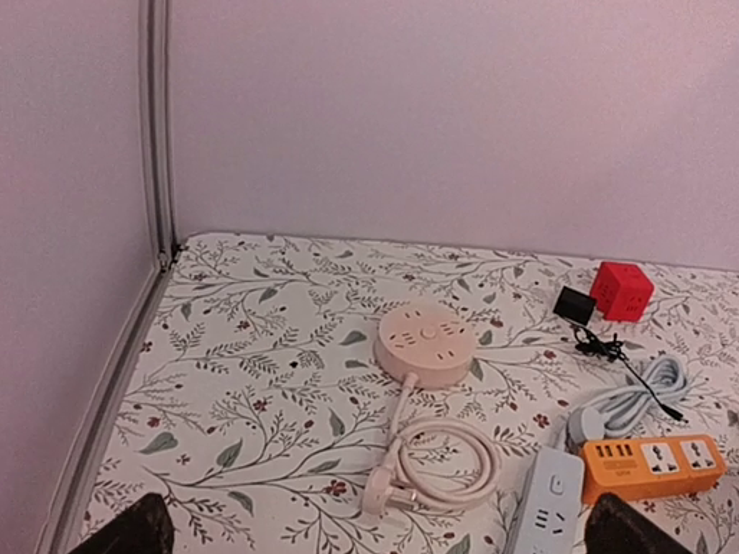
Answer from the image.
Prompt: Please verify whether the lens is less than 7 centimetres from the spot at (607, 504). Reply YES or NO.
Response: NO.

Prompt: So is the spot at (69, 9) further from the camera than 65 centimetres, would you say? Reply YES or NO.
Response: NO.

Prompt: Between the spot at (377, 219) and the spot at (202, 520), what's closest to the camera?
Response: The spot at (202, 520).

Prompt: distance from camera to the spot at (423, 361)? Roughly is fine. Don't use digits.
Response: Forty-five centimetres.

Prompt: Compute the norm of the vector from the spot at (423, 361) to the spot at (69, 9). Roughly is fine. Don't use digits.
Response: Forty-five centimetres.

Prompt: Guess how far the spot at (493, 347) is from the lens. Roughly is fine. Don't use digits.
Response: Fifty-two centimetres.

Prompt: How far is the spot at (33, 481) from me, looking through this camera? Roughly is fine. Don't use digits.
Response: Thirty-one centimetres.

